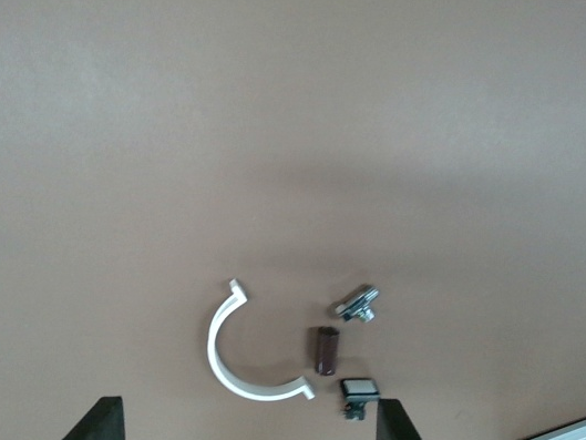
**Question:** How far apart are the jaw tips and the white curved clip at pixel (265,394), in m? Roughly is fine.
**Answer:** About 0.44 metres.

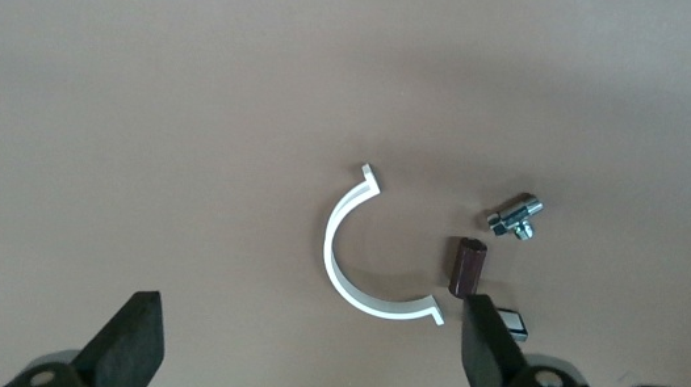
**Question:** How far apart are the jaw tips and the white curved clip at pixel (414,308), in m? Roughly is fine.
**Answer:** About 0.44 metres.

